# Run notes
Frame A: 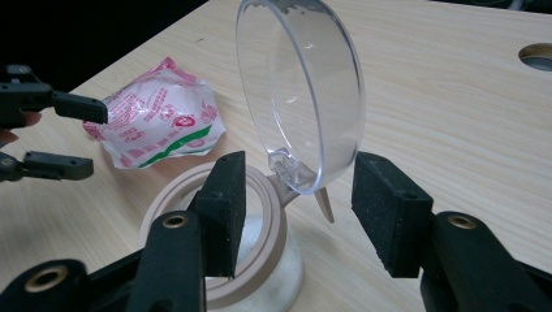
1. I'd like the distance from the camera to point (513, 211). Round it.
21 cm
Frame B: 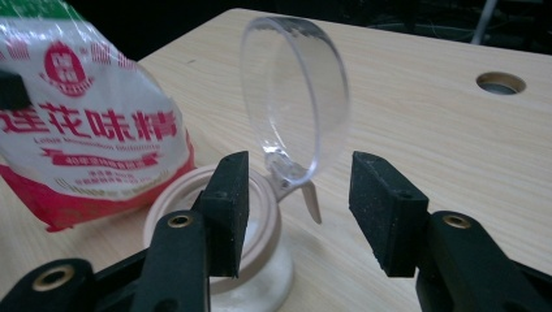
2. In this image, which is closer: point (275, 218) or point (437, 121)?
point (275, 218)
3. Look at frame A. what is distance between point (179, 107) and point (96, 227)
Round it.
15 cm
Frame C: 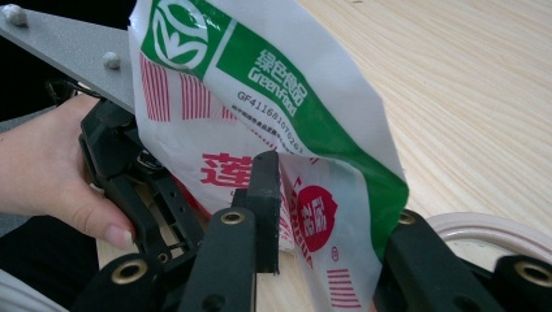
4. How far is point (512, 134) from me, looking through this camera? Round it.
24 cm
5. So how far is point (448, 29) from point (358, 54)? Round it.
12 cm
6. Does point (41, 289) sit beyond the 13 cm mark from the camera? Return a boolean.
true
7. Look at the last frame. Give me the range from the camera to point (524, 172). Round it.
22 cm
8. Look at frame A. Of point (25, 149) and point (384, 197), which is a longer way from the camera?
point (25, 149)
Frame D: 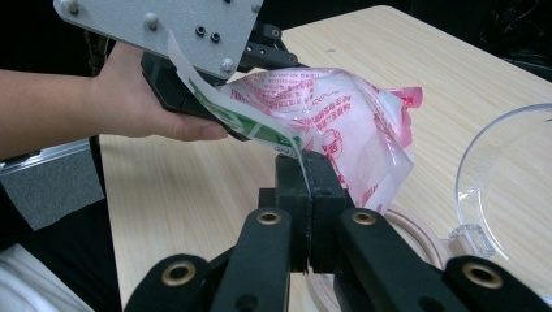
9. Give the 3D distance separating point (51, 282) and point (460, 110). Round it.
52 cm
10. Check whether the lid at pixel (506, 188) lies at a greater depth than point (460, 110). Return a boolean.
false
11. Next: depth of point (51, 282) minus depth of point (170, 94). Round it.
12 cm
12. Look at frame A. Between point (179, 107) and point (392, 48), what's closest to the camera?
point (179, 107)
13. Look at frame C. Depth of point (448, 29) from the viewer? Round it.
33 cm
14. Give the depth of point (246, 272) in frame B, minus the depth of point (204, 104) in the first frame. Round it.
-15 cm
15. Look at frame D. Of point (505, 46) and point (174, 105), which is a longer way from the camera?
point (505, 46)
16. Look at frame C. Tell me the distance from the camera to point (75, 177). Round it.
16 cm
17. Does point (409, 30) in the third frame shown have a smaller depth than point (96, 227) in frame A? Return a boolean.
false
